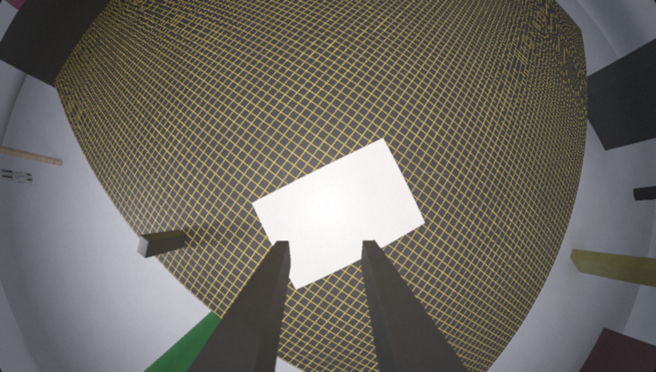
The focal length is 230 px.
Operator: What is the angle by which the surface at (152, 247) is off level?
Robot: 90 degrees
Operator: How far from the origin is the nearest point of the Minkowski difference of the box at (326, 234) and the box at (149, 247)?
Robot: 4 inches
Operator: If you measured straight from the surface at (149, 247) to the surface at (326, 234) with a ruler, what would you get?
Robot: 6 inches
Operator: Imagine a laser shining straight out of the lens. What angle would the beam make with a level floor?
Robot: 85 degrees
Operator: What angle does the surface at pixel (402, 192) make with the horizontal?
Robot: 0 degrees
